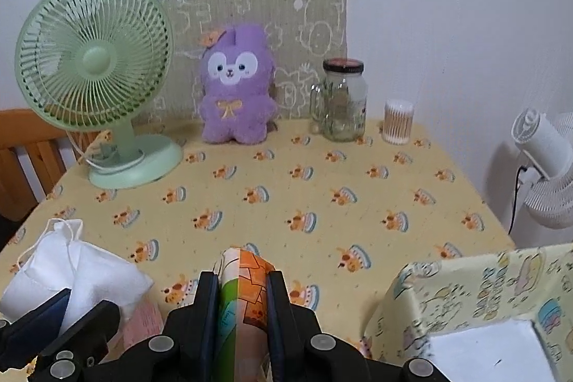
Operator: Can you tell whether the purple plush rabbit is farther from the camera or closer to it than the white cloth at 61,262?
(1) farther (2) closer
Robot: (1)
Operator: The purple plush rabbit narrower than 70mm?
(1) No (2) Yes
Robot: (1)
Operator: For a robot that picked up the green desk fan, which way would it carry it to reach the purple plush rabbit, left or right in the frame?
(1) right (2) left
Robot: (1)
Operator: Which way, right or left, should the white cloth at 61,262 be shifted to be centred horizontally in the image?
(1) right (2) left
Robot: (1)
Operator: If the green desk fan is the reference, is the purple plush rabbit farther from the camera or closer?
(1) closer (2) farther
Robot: (2)
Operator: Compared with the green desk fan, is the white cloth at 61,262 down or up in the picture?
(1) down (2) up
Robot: (1)
